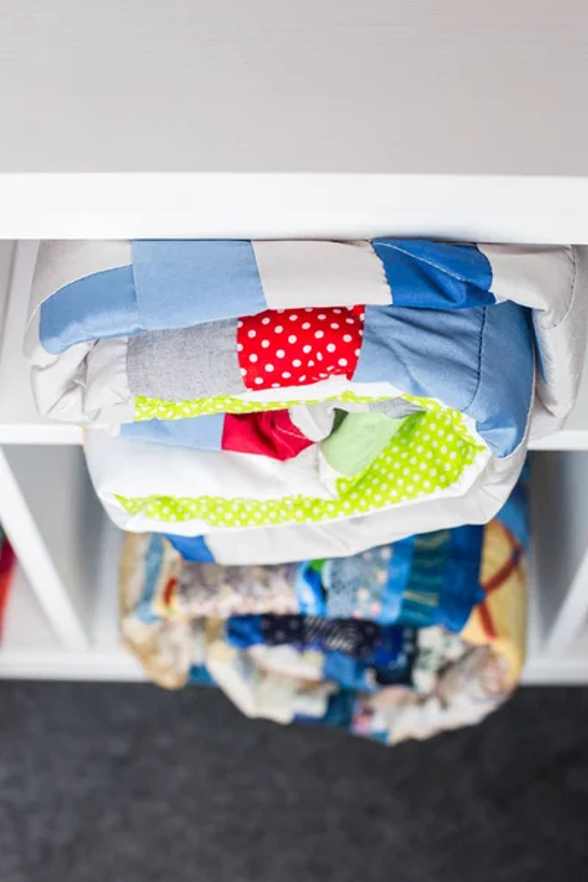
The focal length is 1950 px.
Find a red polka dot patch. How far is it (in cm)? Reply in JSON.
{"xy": [299, 346], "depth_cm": 142.4}
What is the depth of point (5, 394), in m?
1.578
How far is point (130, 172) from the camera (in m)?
1.260
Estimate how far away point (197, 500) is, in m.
1.650
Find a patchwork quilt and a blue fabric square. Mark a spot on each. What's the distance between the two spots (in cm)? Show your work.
Patchwork quilt: pixel (341, 626), depth: about 195.3 cm
Blue fabric square: pixel (194, 281), depth: about 136.8 cm
Offset in the image plane: about 32.1 cm
Depth offset = 195.3 - 136.8 = 58.5 cm
Straight-line distance = sqrt(offset in the image plane^2 + depth offset^2) = sqrt(32.1^2 + 58.5^2) = 66.7 cm
